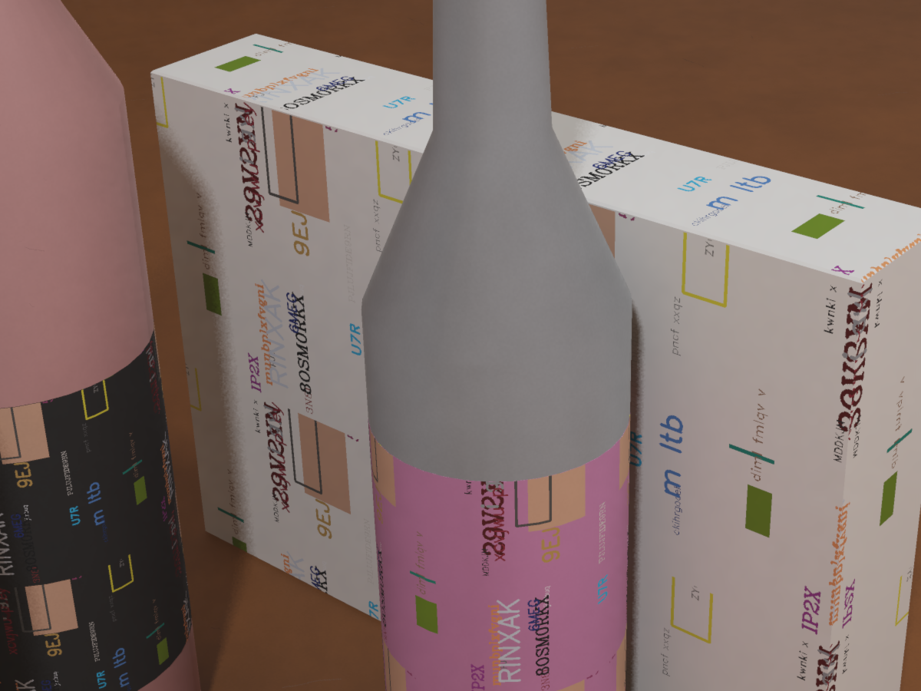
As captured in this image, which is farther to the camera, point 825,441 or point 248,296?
point 248,296

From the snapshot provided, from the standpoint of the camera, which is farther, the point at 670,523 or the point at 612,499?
the point at 670,523

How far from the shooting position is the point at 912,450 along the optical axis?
1.714ft

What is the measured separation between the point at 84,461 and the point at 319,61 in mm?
185

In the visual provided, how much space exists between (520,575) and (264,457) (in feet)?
0.68

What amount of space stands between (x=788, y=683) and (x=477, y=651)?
0.338ft

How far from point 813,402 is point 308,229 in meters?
0.20

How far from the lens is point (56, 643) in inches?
21.52

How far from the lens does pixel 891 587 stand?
1.778 ft

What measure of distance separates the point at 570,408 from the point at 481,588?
61mm

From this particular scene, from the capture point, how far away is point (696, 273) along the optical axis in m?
0.50

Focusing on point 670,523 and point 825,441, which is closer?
point 825,441

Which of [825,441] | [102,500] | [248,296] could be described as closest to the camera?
[825,441]

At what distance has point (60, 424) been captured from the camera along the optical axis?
514 mm

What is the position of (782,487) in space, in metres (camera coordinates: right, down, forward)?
(0.094, 0.041, 0.505)

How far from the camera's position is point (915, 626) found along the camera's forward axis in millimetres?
652

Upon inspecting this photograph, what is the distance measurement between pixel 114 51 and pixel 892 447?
0.89 m

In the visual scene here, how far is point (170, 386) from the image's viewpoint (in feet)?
2.73

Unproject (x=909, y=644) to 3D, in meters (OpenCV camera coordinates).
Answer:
(0.166, 0.111, 0.642)

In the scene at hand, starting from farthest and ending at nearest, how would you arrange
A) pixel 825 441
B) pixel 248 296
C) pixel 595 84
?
1. pixel 595 84
2. pixel 248 296
3. pixel 825 441

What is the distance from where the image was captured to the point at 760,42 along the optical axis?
4.106ft

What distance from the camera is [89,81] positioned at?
0.49m

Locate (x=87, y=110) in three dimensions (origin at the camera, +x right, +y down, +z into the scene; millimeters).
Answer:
(-105, -66, 489)
